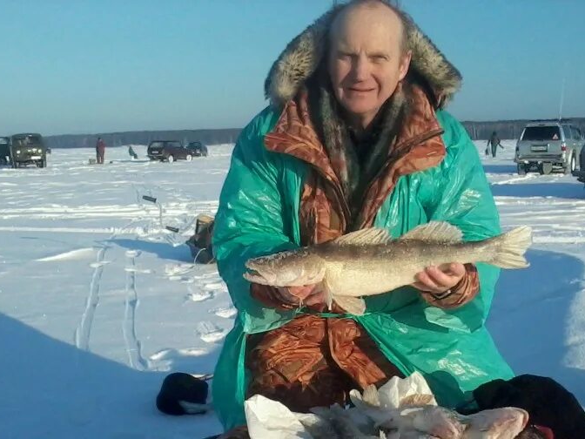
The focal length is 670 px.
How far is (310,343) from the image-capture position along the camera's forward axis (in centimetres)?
298

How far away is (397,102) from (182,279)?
605cm

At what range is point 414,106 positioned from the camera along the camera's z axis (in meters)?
3.00

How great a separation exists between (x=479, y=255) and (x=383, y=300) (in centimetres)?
50

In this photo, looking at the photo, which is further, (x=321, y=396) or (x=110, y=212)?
(x=110, y=212)

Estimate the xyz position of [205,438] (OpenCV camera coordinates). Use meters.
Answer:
(-0.50, 1.26, 3.86)

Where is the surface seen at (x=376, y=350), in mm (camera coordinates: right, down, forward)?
(379, 590, 2991)

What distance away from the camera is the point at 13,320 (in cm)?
672

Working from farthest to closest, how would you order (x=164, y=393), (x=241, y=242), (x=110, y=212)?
(x=110, y=212) > (x=164, y=393) > (x=241, y=242)

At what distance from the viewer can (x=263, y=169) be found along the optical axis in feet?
9.83

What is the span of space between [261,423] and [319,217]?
90 centimetres

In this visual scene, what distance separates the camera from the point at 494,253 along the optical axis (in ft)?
8.77

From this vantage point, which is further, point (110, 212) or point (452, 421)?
point (110, 212)

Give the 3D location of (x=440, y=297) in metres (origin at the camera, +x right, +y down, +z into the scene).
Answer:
(0.61, 0.32, 2.74)

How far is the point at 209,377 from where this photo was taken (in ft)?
16.0

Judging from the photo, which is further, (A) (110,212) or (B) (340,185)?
(A) (110,212)

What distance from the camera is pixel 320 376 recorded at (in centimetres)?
299

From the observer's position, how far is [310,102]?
308cm

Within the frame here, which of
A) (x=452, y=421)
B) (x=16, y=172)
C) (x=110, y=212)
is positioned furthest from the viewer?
(x=16, y=172)

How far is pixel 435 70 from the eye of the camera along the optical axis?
10.2 ft

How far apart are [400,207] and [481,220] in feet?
1.29

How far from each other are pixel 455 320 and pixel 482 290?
18 centimetres

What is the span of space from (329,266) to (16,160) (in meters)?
41.7
